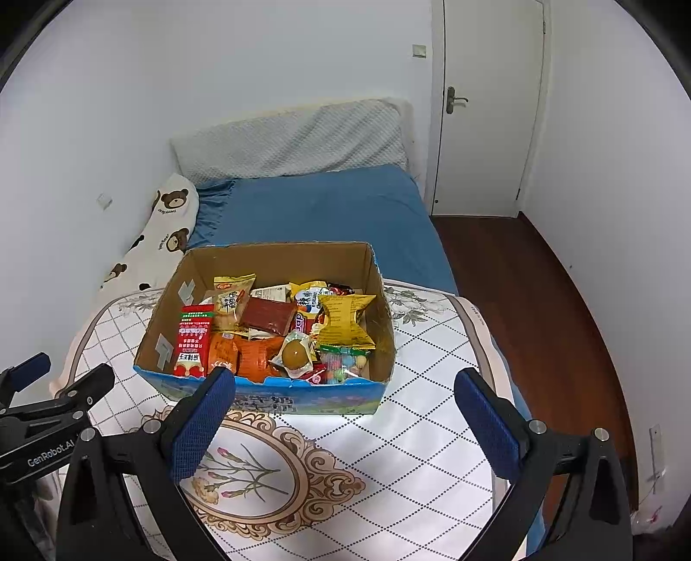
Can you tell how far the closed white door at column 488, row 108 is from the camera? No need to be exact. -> 123 centimeters
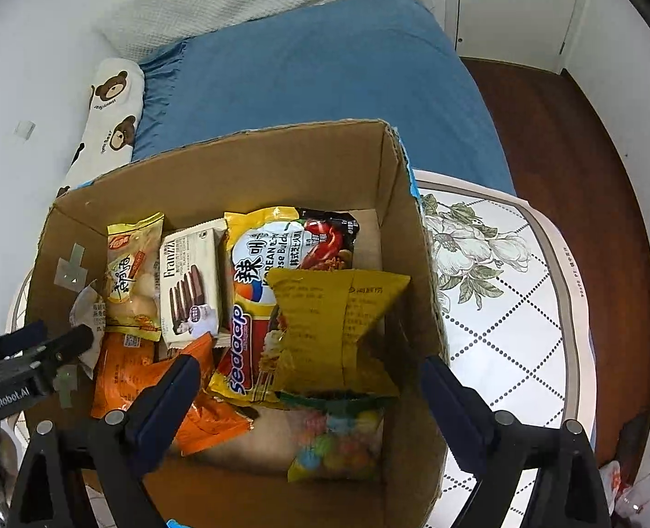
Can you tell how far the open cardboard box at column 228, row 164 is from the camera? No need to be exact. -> 19 centimeters
